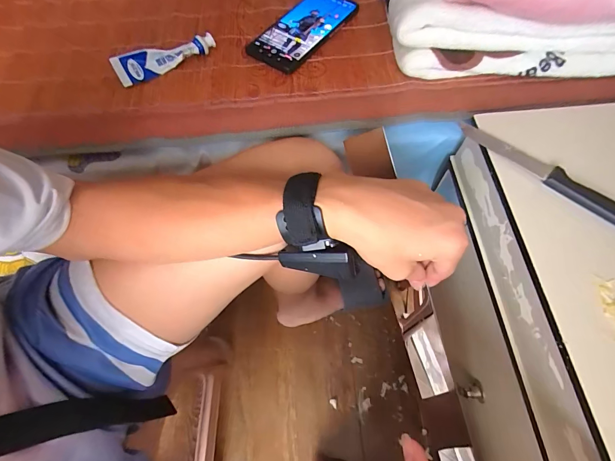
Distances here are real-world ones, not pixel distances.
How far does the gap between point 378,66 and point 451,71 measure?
87 mm

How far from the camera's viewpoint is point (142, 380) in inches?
15.05

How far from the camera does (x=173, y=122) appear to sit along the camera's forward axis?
1.294 feet

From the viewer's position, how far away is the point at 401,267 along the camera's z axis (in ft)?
0.85

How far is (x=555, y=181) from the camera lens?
280mm

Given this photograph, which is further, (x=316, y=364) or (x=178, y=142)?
(x=316, y=364)

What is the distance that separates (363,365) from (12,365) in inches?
24.26

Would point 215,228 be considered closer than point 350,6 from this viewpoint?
Yes

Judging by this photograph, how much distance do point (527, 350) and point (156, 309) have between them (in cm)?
34.9

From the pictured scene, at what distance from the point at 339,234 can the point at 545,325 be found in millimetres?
185

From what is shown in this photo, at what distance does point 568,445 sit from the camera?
25.1 centimetres

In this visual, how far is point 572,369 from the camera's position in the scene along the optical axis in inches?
9.17

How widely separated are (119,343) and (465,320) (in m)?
0.39

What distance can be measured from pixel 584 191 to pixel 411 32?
0.24m

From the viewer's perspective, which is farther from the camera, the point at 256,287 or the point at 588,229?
the point at 256,287

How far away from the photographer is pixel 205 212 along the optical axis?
261mm

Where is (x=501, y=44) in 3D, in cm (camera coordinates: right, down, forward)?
(22.2, -21.2, 35.6)

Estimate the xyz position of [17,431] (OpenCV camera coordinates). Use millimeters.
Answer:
(-248, 172, 293)

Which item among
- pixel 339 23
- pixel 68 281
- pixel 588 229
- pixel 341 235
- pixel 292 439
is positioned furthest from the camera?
pixel 292 439

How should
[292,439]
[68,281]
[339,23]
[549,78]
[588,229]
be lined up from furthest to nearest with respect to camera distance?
[292,439] → [339,23] → [549,78] → [68,281] → [588,229]

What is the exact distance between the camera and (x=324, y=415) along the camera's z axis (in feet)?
2.34

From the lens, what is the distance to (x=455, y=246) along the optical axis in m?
0.24

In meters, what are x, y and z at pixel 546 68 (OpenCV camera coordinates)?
(0.281, -0.191, 0.367)
